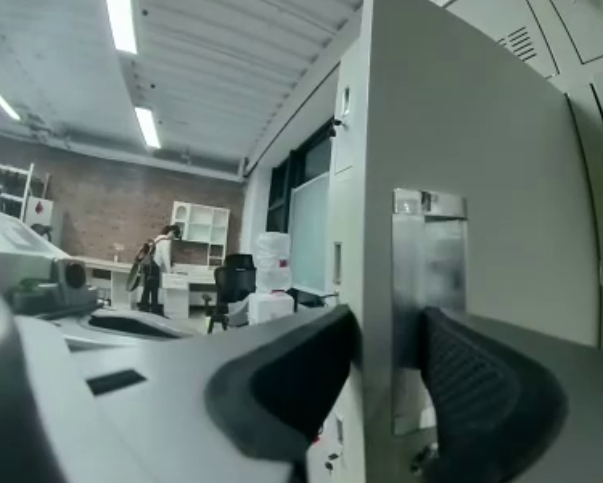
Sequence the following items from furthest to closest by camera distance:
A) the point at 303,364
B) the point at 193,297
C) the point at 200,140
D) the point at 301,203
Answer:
1. the point at 193,297
2. the point at 200,140
3. the point at 301,203
4. the point at 303,364

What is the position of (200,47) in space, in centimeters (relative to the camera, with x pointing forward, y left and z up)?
(189.5, 108.3, 169.1)

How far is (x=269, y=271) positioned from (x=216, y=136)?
2.961 meters

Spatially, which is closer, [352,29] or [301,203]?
[352,29]

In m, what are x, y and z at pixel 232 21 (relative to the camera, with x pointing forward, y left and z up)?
(1.564, 0.709, 1.690)

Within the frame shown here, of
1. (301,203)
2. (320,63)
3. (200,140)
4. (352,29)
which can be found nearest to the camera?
(352,29)

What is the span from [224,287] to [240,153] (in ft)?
9.392

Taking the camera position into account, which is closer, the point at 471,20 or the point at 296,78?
the point at 471,20

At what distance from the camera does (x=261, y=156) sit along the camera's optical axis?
3.971 m

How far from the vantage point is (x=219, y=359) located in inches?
2.62

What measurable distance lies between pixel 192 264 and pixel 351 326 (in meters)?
5.082

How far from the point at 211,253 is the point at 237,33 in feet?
12.572

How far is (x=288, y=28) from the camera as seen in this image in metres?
1.582

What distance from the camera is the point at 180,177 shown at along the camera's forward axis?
15.302 ft

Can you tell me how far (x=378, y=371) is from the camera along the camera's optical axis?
4.08 inches

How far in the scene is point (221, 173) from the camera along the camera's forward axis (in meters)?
4.820

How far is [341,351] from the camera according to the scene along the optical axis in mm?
104

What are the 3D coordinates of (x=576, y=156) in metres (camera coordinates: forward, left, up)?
(0.113, -0.234, 0.064)

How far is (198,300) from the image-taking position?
460.0 cm

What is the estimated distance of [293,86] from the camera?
239.5 centimetres

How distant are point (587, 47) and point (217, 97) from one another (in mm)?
3364

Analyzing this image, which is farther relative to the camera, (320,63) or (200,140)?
(200,140)

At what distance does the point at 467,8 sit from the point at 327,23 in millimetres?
1792
